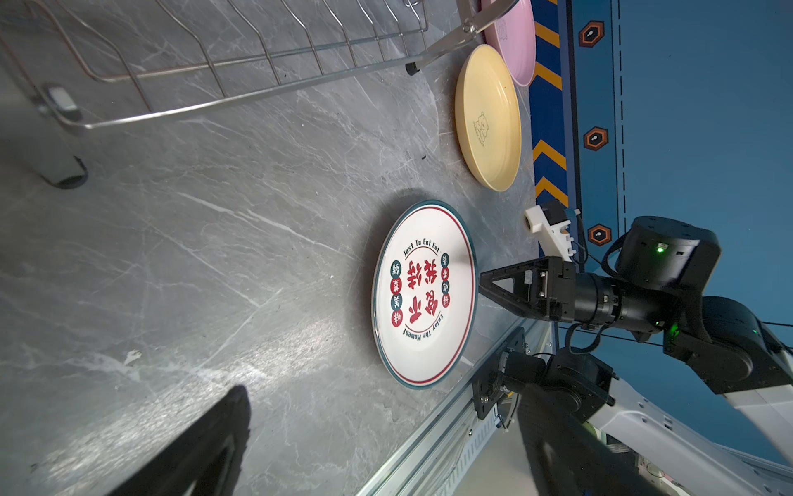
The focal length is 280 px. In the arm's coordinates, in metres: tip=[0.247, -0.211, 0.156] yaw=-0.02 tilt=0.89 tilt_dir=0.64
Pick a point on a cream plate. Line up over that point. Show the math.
Cream plate: at (425, 276)
Spot straight below the gripper: (239, 325)
Error right in the image ≈ 0.210 m
Error up in the image ≈ 0.020 m
Image right, in the arm's axes = (cos(yaw), sin(yaw)) = (cos(-0.02), sin(-0.02)) = (1.000, -0.020)
Image up, in the arm's axes = (-sin(yaw), cos(yaw)) = (0.020, 1.000)
Move = error right × image right + error up × image up = 0.210 × (1.000, -0.020) + 0.020 × (0.020, 1.000) = (0.210, 0.016) m
Goal = tip + move = (0.247, -0.211) + (0.210, 0.016) = (0.457, -0.195) m
Length of the move = √(0.210² + 0.016²) = 0.211 m
Already lined up (within 0.02 m)? 0.211 ≥ 0.02, so no
